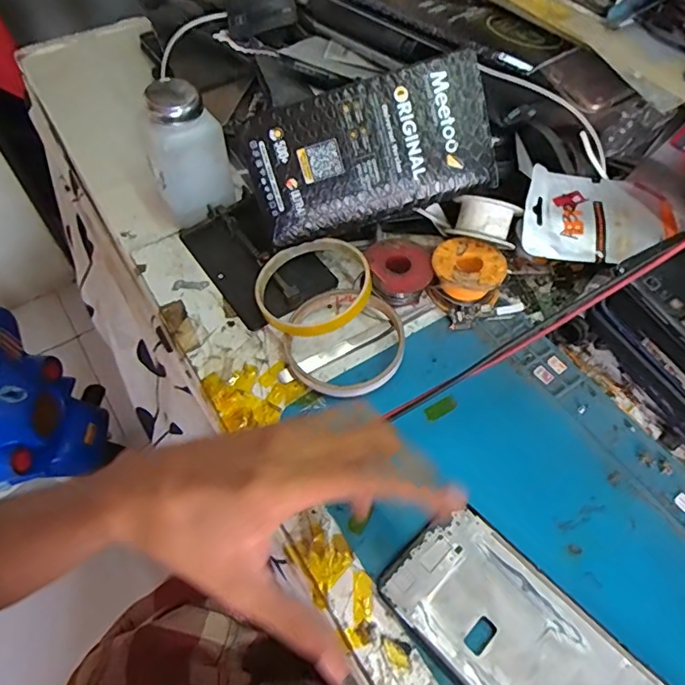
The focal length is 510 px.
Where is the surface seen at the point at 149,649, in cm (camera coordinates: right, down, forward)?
(-18.3, 29.1, 48.7)

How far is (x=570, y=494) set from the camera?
1.030 ft

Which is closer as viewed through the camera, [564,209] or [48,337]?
[564,209]

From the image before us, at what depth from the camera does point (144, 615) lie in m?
0.521

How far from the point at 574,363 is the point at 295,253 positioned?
0.720 feet

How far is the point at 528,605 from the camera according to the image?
0.272 metres

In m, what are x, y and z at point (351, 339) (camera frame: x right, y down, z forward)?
(0.007, -0.002, 0.369)

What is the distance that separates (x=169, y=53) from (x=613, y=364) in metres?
0.479

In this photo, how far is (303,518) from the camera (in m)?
0.300

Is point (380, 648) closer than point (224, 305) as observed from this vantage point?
Yes

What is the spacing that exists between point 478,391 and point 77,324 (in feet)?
4.752

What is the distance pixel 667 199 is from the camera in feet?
1.254

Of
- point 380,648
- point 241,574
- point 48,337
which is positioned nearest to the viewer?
point 241,574

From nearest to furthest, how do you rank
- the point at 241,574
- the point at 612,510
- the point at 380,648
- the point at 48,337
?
the point at 241,574 < the point at 380,648 < the point at 612,510 < the point at 48,337

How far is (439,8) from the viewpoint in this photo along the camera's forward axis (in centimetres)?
37.8

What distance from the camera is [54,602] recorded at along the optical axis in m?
1.564

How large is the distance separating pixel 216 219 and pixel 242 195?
1.36 inches

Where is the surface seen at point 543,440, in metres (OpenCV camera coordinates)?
(0.131, 0.064, 0.334)

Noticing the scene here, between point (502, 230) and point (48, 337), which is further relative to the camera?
point (48, 337)

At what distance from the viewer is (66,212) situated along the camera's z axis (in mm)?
614

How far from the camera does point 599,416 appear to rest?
340 millimetres

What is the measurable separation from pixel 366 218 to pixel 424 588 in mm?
250

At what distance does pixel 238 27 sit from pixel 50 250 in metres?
1.345
